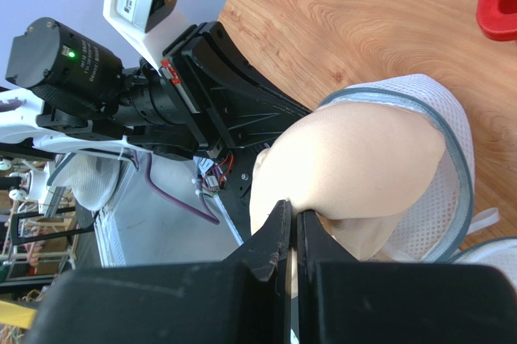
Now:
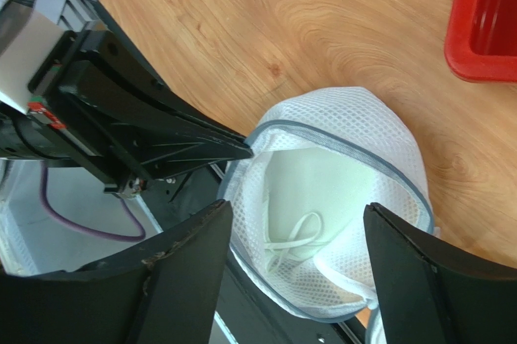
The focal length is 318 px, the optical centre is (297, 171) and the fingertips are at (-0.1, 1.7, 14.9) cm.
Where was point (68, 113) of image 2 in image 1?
[184, 73]
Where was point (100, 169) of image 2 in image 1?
[198, 127]
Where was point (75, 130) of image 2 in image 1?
[186, 85]
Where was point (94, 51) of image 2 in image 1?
[207, 32]
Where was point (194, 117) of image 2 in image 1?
[272, 91]
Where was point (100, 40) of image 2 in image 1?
[212, 26]
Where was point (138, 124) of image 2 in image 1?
[230, 88]
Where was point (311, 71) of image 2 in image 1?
[369, 74]
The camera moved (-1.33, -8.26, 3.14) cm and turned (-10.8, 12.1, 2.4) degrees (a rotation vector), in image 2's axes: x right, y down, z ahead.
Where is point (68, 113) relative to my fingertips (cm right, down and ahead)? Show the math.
In image 1: (184, 73)
Lens distortion: small
With the camera's turn undone = (184, 73) rotated by (10.8, -12.1, -2.4) degrees = (80, -6)
Disparity in y = -6 - 113 = -119 px
Pixels from centre = -6 - 171 = -177 px
Depth = (focal length * move down - pixels from centre * move ahead) / disparity = (318 * (-8.26) - (-177) * 3.14) / (-119) = (-2626.68 - (-555.78)) / (-119) = -2070.9 / (-119) = 17.4 cm
Right of the camera ~ -12.7 cm
Down from the camera ~ -3.2 cm
Offset = (right, down, depth) - fingertips = (-12.7, -3.2, 17.4) - (-0.1, 1.7, 14.9) = (-12.6, -4.9, 2.5) cm
Between the fingers? no
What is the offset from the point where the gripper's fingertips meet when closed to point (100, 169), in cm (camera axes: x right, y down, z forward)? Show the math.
In image 1: (198, 127)
Lens distortion: small
With the camera's turn undone = (198, 127) rotated by (10.8, -12.1, -2.4) degrees = (107, 62)
Disparity in y = 62 - 169 = -107 px
Pixels from centre = 62 - 171 = -109 px
Depth = (focal length * move down - pixels from centre * move ahead) / disparity = (318 * (-8.26) - (-109) * 3.14) / (-107) = (-2626.68 - (-342.26)) / (-107) = -2284.42 / (-107) = 21.3 cm
Right of the camera = (x - centre x) * depth / focal length = (100 - 297) * 21.3 / 318 = -13.2 cm
Down from the camera = (y - centre y) * depth / focal length = (169 - 171) * 21.3 / 318 = -0.1 cm
Offset = (right, down, depth) - fingertips = (-13.2, -0.1, 21.3) - (-0.1, 1.7, 14.9) = (-13.1, -1.8, 6.4) cm
Between the fingers? no
